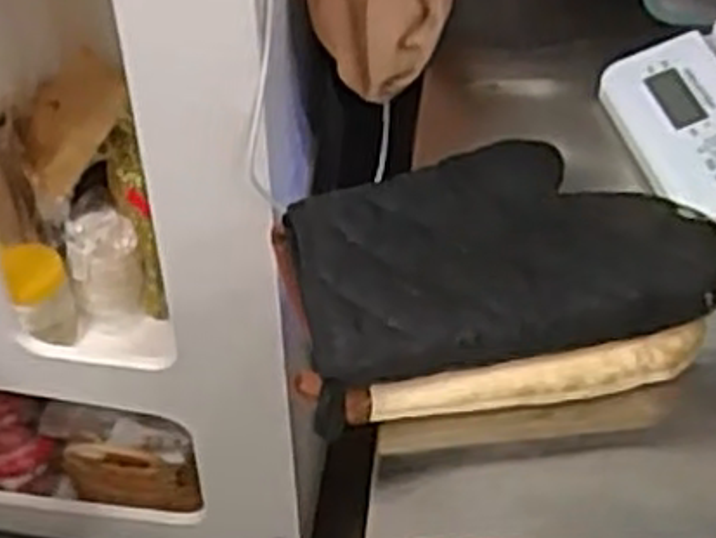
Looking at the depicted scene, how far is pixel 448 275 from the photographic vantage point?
61.3 centimetres

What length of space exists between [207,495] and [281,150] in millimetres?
524

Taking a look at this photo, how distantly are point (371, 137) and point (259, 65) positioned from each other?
272 mm

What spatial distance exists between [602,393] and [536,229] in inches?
3.61

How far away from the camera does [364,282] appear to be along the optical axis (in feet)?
1.984

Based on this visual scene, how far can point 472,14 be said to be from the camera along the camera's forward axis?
41.81 inches

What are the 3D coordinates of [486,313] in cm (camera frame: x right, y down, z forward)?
(6.4, 2.1, 58.5)

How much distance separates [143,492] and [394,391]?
0.861m

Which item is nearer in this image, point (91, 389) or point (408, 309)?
point (408, 309)

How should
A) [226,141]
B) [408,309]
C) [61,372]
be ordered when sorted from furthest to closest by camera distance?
[61,372], [226,141], [408,309]

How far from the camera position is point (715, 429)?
1.157 meters

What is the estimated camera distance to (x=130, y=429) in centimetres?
134.1

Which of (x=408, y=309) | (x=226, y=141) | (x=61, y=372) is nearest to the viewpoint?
(x=408, y=309)

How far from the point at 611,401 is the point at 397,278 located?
13.5 centimetres

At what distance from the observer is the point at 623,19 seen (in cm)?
103.4

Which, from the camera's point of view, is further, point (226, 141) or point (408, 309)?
point (226, 141)

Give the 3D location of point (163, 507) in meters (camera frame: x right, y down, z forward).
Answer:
(-0.234, 0.284, 1.397)

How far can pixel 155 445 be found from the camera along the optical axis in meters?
1.346

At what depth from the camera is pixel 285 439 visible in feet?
3.971

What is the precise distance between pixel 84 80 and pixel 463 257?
65.5 centimetres

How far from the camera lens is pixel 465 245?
0.626 m

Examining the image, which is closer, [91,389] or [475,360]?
[475,360]

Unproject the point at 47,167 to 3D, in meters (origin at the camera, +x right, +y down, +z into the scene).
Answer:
(-0.307, -0.100, 1.110)
